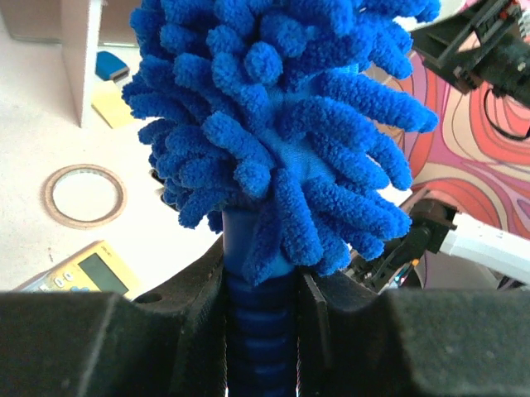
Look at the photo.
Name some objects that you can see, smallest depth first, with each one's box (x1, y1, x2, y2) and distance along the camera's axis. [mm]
1. blue plastic object: [223, 209, 297, 397]; 95 mm
2. yellow multimeter: [23, 241, 140, 299]; 368 mm
3. yellow sticky note pad: [92, 80, 136, 128]; 494 mm
4. blue plastic object: [96, 51, 129, 81]; 515 mm

